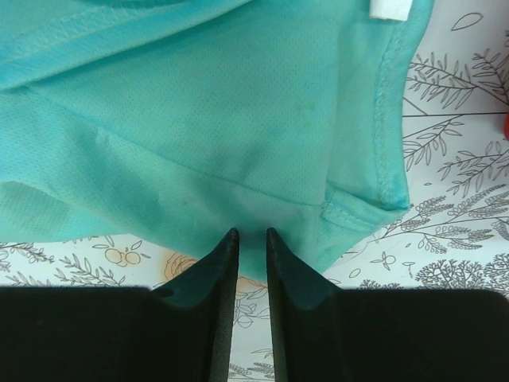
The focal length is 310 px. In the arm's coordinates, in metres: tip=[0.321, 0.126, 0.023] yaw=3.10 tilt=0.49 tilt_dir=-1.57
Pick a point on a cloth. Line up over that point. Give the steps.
Cloth: pixel (173, 122)
Going straight down, the gripper lands at: (252, 228)
Gap right in the image ≈ -0.034 m
Gap up in the image ≈ 0.052 m
Image right, in the arm's axes = (cos(yaw), sin(yaw)) = (cos(3.10), sin(3.10)) = (-0.999, 0.042)
Image up, in the arm's axes = (-sin(yaw), cos(yaw)) = (-0.042, -0.999)
Move = gap right × image right + gap up × image up = -0.034 × (-0.999, 0.042) + 0.052 × (-0.042, -0.999) = (0.032, -0.053) m
Goal = tip + move = (0.321, 0.126) + (0.032, -0.053) = (0.353, 0.073) m
Distance to move = √(0.032² + (-0.053)²) = 0.062 m
Lined up before moving (within 0.02 m)? 0.062 ≥ 0.02, so no
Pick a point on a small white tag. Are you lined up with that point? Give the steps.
Small white tag: pixel (400, 13)
Going straight down, the gripper lands at: (252, 228)
Gap right in the image ≈ 0.056 m
Gap up in the image ≈ 0.093 m
Image right, in the arm's axes = (cos(yaw), sin(yaw)) = (cos(3.10), sin(3.10)) = (-0.999, 0.042)
Image up, in the arm's axes = (-sin(yaw), cos(yaw)) = (-0.042, -0.999)
Move = gap right × image right + gap up × image up = 0.056 × (-0.999, 0.042) + 0.093 × (-0.042, -0.999) = (-0.060, -0.091) m
Goal = tip + move = (0.321, 0.126) + (-0.060, -0.091) = (0.261, 0.035) m
Distance to move = √((-0.060)² + (-0.091)²) = 0.109 m
Lined up (within 0.02 m)? 0.109 ≥ 0.02, so no
